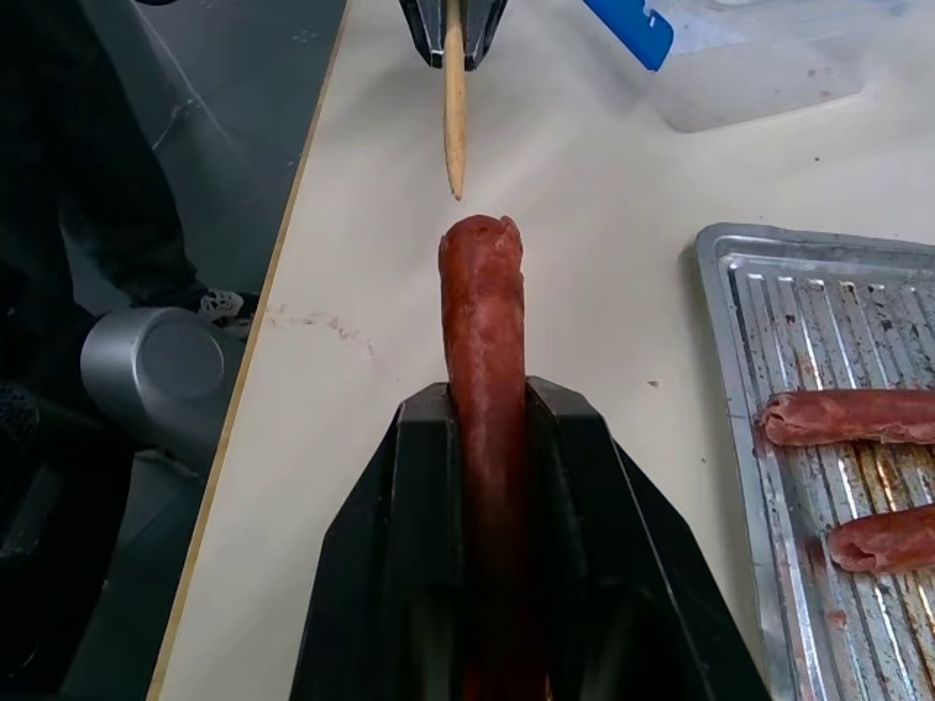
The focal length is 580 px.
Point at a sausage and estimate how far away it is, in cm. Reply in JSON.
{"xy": [820, 416], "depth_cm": 18.4}
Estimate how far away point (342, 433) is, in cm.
20.7
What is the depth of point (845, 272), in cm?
23.5
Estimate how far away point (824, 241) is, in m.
0.236
